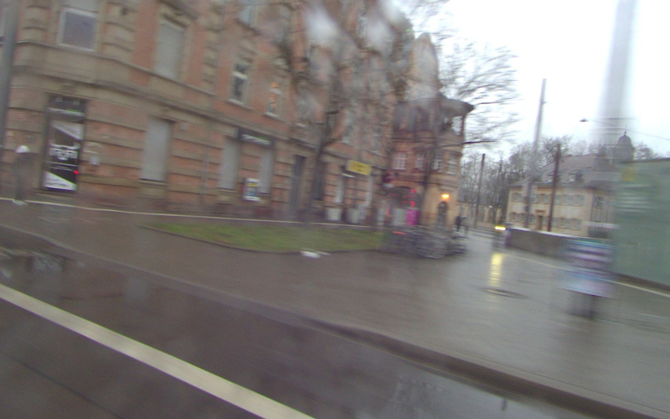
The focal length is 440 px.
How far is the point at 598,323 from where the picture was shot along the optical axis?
689 centimetres

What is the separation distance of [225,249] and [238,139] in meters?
11.6

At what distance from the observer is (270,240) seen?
41.2 feet

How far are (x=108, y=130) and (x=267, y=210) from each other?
9.44 m

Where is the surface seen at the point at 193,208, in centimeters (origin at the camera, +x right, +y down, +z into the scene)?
(-593, -6, 1894)

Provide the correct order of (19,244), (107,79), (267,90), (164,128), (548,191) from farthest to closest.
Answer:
(548,191) > (267,90) > (164,128) > (107,79) > (19,244)

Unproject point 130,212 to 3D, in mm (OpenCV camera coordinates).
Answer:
(-6849, 106, 15218)

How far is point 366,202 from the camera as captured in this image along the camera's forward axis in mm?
32659

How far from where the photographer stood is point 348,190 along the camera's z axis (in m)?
30.4

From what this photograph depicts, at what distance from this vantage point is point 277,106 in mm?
23786

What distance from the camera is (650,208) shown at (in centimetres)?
1471

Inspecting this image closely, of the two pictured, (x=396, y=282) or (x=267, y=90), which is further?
(x=267, y=90)

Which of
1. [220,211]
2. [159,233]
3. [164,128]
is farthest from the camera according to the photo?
[220,211]

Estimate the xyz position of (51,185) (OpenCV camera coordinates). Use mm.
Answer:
(-9547, -775, 15457)

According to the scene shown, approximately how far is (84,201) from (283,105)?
11153 mm

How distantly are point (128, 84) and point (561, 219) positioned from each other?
60.5 metres

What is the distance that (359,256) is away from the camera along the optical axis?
12.5 meters

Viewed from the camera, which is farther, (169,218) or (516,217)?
(516,217)

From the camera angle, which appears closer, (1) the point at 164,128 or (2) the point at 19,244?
(2) the point at 19,244

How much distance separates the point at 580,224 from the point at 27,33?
60983 millimetres

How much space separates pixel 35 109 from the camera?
1494 cm

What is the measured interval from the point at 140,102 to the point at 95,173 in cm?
294

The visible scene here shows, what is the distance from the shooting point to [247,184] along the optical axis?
21.5 metres
